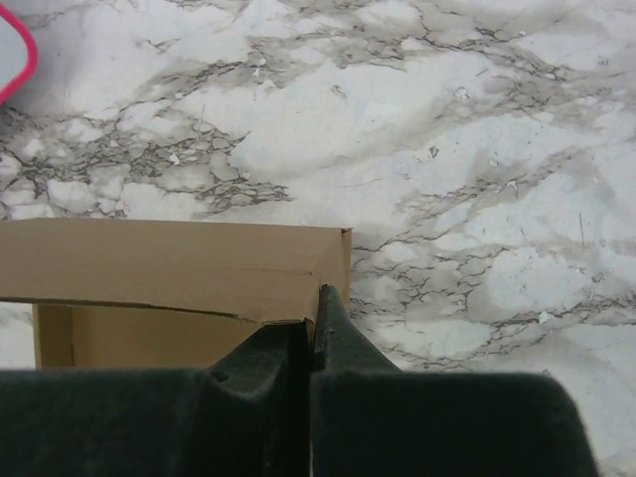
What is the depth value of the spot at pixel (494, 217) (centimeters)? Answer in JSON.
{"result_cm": 28.9}
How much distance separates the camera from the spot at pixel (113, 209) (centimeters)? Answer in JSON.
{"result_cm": 32.0}
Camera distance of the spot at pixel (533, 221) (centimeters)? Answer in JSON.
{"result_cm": 28.6}
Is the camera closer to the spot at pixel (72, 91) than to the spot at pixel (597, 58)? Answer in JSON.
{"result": false}
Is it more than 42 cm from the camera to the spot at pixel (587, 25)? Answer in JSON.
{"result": false}
